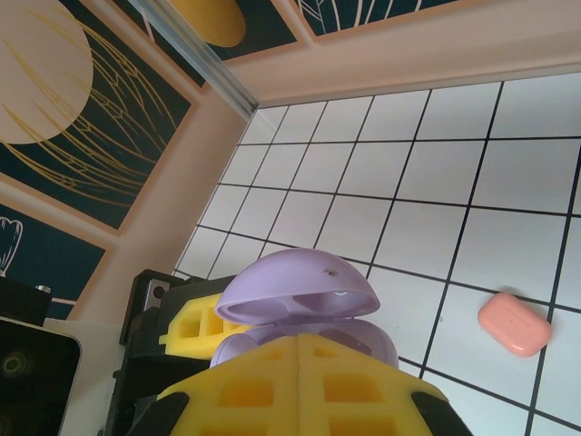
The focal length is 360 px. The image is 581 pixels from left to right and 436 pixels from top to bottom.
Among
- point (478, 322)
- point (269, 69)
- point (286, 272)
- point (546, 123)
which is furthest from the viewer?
point (269, 69)

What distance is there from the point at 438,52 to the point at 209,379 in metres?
0.596

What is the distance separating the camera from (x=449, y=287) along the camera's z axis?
16.14 inches

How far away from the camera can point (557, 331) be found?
1.104 ft

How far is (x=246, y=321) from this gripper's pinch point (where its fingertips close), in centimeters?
2.6

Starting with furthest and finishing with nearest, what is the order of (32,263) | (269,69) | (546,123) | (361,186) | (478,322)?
(269,69) → (32,263) → (361,186) → (546,123) → (478,322)

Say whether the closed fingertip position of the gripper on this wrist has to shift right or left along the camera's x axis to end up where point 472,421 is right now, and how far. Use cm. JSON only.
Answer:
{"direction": "right", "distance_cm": 17.4}

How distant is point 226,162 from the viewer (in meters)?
0.793

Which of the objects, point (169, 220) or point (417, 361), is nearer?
point (417, 361)

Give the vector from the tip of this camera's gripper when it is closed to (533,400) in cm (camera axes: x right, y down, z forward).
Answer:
(22.0, 12.8, 23.1)

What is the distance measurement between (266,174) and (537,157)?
0.435 metres

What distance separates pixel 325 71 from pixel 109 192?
46.7cm

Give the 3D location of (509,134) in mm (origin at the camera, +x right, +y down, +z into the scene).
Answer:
(280, -111, 453)

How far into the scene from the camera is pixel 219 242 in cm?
67.8

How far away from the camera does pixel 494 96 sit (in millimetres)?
491

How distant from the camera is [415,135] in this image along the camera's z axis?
0.537m

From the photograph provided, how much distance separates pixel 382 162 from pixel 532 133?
0.193 m

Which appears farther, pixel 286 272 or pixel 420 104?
pixel 420 104

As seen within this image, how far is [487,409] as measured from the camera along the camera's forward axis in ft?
1.115

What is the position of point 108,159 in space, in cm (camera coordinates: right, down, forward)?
(-33.9, -11.6, 66.5)

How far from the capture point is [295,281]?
98 millimetres

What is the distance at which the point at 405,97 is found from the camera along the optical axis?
58.2 centimetres

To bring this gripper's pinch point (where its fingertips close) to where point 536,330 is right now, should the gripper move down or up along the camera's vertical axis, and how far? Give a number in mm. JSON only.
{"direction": "down", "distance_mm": 67}

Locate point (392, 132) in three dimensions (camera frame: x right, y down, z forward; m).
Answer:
(0.162, -0.141, 0.565)

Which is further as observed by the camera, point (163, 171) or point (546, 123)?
point (163, 171)

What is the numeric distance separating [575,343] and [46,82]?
784mm

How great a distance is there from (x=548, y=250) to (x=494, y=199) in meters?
0.083
